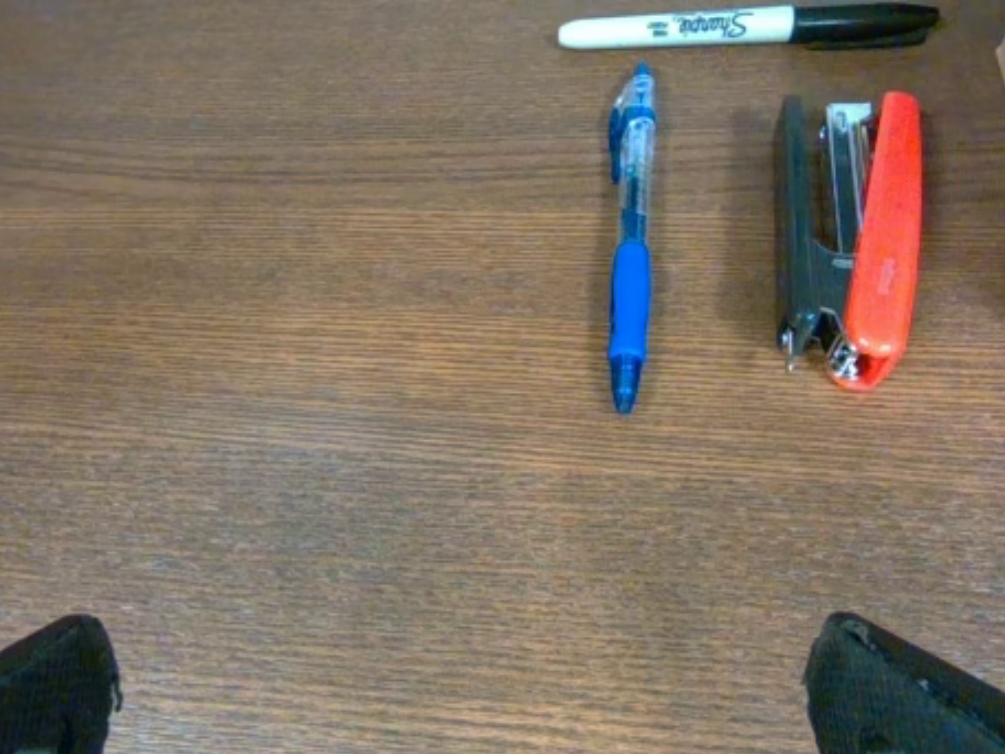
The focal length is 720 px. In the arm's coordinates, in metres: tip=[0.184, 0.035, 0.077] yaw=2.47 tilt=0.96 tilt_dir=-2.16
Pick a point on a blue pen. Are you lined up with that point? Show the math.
Blue pen: at (632, 117)
Spot straight below the gripper: (511, 711)
Gap right in the image ≈ 0.048 m
Gap up in the image ≈ 0.192 m
Image right, in the arm's axes = (cos(yaw), sin(yaw)) = (cos(2.47), sin(2.47)) = (-0.783, 0.622)
Image up, in the arm's axes = (-sin(yaw), cos(yaw)) = (-0.622, -0.783)
Move = gap right · image right + gap up · image up = 0.048 · (-0.783, 0.622) + 0.192 · (-0.622, -0.783) = (-0.157, -0.120) m
Goal = tip + move = (0.184, 0.035) + (-0.157, -0.120) = (0.027, -0.085) m
Distance to move = √((-0.157)² + (-0.120)²) = 0.198 m
Lined up (within 0.02 m)? 0.198 ≥ 0.02, so no
